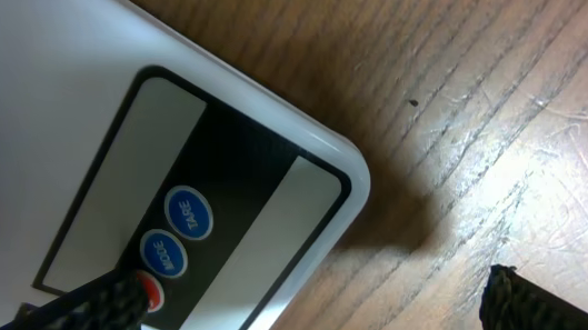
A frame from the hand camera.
Operator: Tell me which of the point at (398, 258) and the point at (220, 27) sits nearer to the lens.
Robot: the point at (220, 27)
Operator: Tell me which of the point at (110, 80) and the point at (412, 252) sits nearer to the lens.
Robot: the point at (110, 80)
Operator: If I'm looking through this camera, how far away is the point at (380, 142)?
Robot: approx. 4 inches
Operator: Checking: how far is the point at (253, 21) from my camera right now?
Robot: approx. 4 inches
Operator: If I drew a straight line from the point at (220, 27) to the point at (412, 252), how long would it be?
Robot: approx. 3 inches
Operator: What's the depth of the point at (416, 32) in this frame?
Robot: approx. 4 inches
Operator: What is the distance between the point at (380, 142) and the point at (110, 80), measured point to point?
Robot: approx. 3 inches
